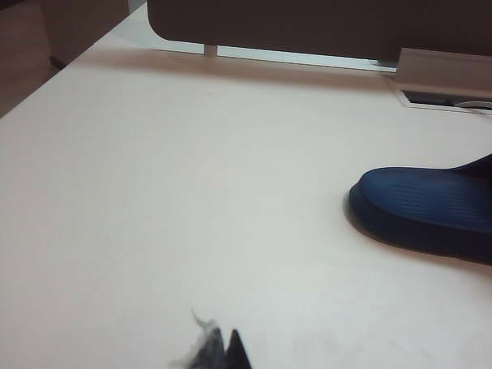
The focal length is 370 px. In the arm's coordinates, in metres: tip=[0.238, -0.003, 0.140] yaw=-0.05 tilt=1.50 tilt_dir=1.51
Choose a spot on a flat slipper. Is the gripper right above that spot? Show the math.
Flat slipper: at (435, 212)
Spot straight below the gripper: below the image
Gap right in the image ~ 0.155 m
Gap up in the image ~ 0.186 m
Image right, in the arm's axes = (cos(yaw), sin(yaw)) = (cos(-0.05), sin(-0.05)) = (0.999, -0.050)
Image up, in the arm's axes = (-sin(yaw), cos(yaw)) = (0.050, 0.999)
Move = gap right * image right + gap up * image up = 0.155 * (0.999, -0.050) + 0.186 * (0.050, 0.999) = (0.164, 0.178) m
Goal = tip + move = (0.238, -0.003) + (0.164, 0.178) = (0.402, 0.175) m
Length of the move = sqrt(0.164**2 + 0.178**2) = 0.242 m
Lined up (within 0.02 m)? 0.242 >= 0.02, so no
